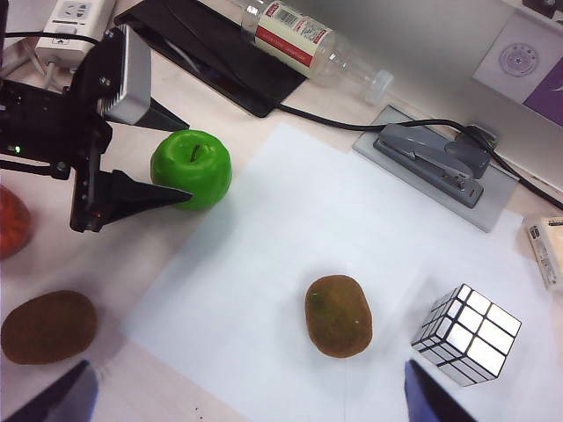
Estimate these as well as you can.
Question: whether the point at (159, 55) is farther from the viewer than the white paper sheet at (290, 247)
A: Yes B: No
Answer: A: Yes

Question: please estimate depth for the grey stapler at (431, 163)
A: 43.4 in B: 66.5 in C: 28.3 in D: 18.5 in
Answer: D: 18.5 in

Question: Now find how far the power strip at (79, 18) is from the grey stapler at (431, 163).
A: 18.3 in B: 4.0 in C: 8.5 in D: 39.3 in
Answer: A: 18.3 in

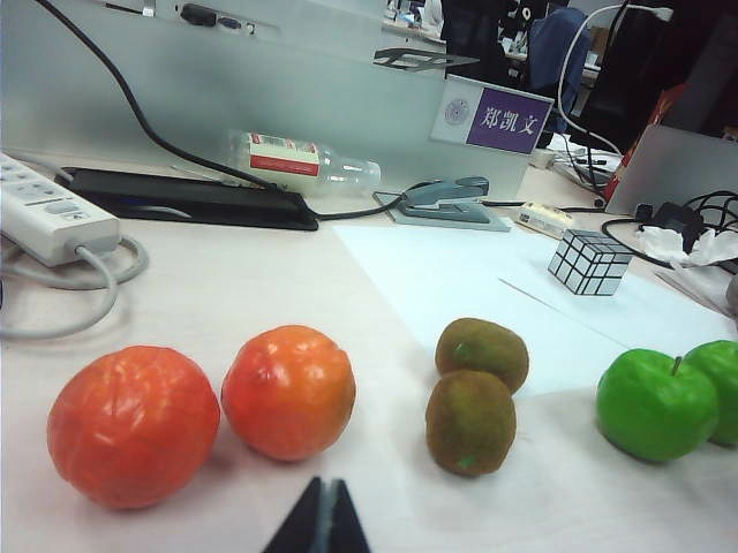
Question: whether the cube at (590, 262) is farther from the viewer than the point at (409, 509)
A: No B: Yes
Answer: B: Yes

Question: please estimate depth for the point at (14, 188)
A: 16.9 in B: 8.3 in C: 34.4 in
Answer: A: 16.9 in

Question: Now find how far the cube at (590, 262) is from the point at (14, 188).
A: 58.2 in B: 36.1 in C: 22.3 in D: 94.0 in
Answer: C: 22.3 in

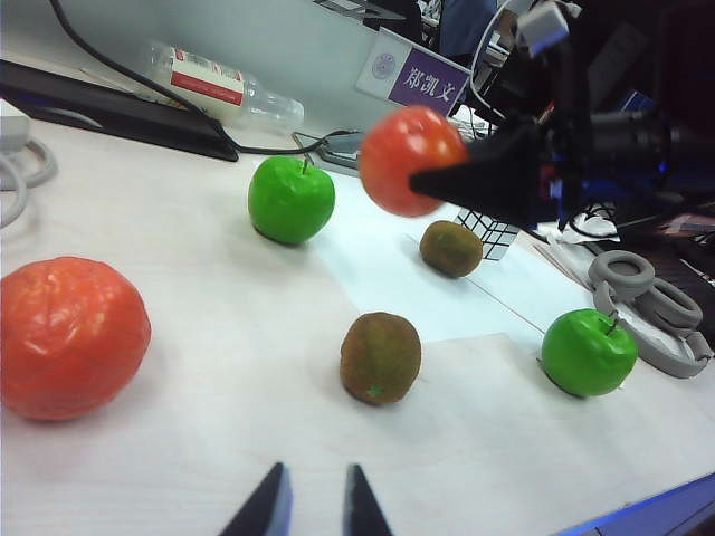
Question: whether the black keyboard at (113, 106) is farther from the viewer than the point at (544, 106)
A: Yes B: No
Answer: B: No

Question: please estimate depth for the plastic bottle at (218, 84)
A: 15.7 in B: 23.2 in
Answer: B: 23.2 in

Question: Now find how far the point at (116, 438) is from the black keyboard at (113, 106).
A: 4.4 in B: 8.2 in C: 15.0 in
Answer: C: 15.0 in

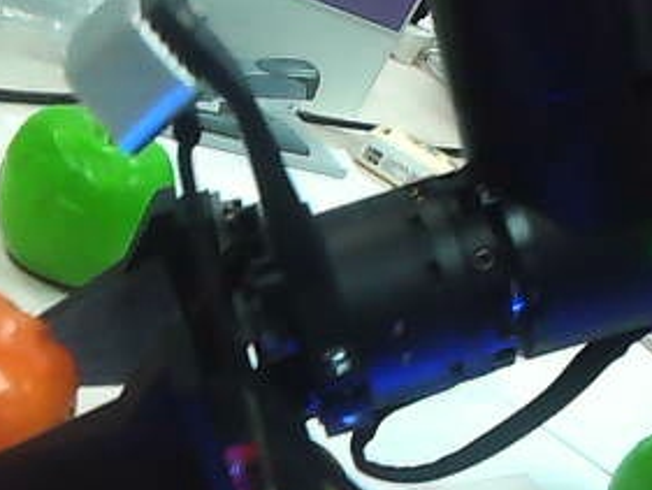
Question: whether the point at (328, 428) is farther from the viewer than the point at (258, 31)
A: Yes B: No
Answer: B: No

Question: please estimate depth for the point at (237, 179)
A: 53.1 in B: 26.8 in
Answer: B: 26.8 in

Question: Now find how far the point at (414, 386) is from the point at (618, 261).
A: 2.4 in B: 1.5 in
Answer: A: 2.4 in

